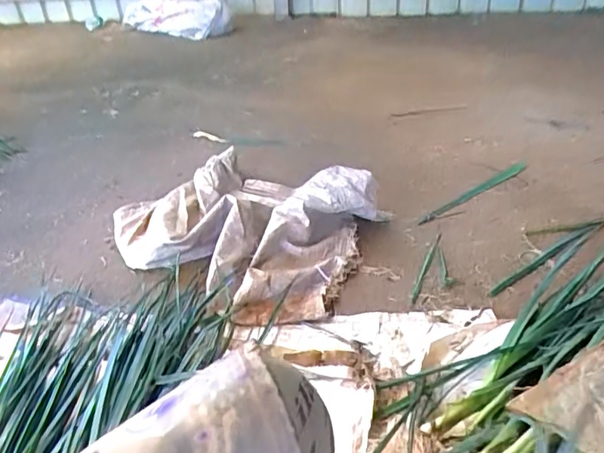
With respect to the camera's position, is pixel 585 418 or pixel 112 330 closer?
pixel 585 418

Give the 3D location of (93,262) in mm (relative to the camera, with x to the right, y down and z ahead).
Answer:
(-505, 87, 1286)

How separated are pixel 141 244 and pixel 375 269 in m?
0.551

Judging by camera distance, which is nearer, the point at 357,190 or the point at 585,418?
the point at 585,418

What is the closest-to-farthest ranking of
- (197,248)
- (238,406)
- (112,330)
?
(238,406)
(112,330)
(197,248)

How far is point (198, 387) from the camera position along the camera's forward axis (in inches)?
14.11

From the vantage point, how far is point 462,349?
2.950 feet

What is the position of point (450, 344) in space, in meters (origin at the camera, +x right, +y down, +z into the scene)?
(0.254, 0.202, 0.910)

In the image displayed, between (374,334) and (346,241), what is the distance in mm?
240

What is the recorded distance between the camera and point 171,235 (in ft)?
3.856

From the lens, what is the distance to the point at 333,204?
1126 millimetres

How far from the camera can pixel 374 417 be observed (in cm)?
81.0

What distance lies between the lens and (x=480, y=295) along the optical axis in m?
1.043

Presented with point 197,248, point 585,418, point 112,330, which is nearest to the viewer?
point 585,418

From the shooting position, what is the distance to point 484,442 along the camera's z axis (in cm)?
67.1

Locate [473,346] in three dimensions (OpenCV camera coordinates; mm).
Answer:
(289, 202, 893)

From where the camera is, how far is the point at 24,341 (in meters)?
1.007

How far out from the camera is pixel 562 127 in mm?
1444

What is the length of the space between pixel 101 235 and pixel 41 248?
16.8cm

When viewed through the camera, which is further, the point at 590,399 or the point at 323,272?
the point at 323,272

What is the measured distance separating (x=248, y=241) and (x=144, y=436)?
2.707 ft

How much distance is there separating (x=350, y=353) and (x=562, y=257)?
47.2cm

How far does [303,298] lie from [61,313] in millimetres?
496
